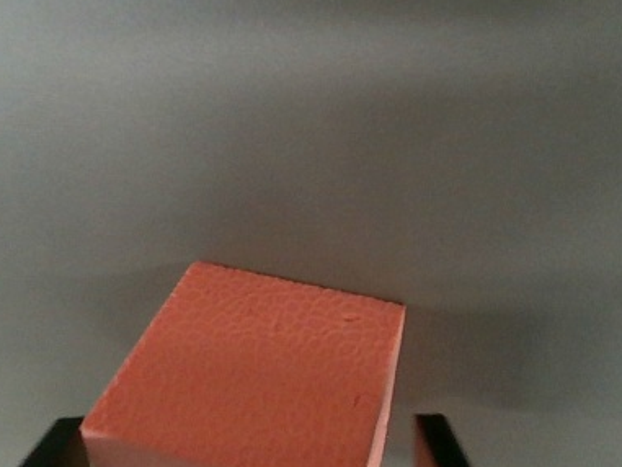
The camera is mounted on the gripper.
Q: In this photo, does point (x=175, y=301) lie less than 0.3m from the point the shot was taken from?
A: yes
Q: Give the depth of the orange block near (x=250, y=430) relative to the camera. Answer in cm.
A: Roughly 12.6cm.
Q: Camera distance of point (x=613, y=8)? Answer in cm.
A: It's 11.5cm away.
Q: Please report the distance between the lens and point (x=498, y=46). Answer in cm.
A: Looks like 12.5cm.
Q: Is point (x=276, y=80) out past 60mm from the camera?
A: yes
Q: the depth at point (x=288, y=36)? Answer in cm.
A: Its depth is about 13.5cm.
